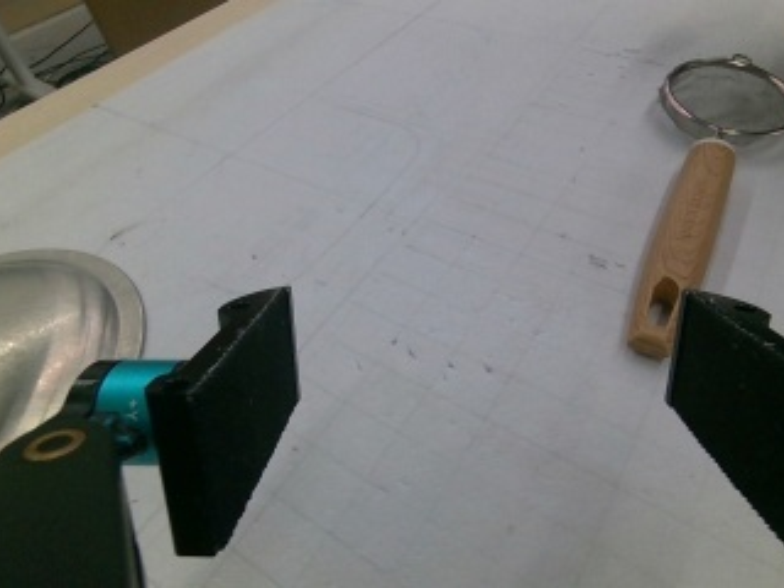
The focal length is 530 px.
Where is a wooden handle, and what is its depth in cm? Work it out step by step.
Location: (674, 265)
Edges: (655, 237), (710, 257)
Size in the image = sqrt((710 - 655)^2 + (257 - 237)^2) = 59 px
Physical size: about 2.3 cm
Depth = focal length * physical size / size in the image = 530 * 2.3 / 59 = 20.7 cm
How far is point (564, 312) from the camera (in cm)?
22.0
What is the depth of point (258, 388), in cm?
8.6
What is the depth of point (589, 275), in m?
0.233
